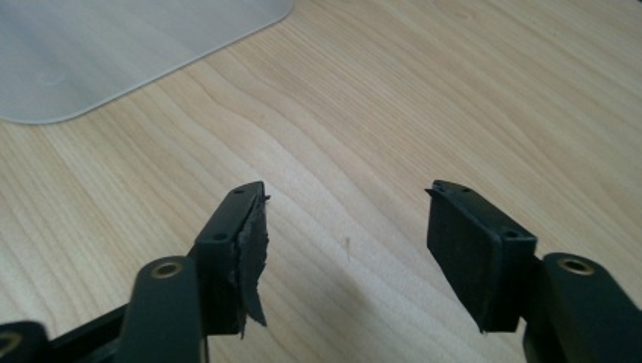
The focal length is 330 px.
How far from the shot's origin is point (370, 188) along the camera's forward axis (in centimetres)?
15.8

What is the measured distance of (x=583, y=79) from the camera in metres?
0.23

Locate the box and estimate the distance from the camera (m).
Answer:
(114, 53), 0.170 m

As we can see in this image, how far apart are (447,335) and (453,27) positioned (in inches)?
8.00

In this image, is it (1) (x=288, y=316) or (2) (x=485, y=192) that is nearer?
(1) (x=288, y=316)

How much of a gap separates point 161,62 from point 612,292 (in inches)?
7.71

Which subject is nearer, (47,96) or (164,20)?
(47,96)

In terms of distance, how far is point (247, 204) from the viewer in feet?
0.28

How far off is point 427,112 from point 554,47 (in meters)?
0.14

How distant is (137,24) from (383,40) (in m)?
0.15

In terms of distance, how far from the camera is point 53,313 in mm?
114

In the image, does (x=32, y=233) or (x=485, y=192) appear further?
(x=485, y=192)

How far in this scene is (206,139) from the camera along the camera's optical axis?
0.16 meters

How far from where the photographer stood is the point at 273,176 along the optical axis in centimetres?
15.3

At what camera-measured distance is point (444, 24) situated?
23.2cm

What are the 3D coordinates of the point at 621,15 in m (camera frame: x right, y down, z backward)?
(0.258, -0.142, -0.282)

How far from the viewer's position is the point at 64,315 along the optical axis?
11.4 centimetres

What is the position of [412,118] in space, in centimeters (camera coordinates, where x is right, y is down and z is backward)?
(5.2, -3.5, -18.4)
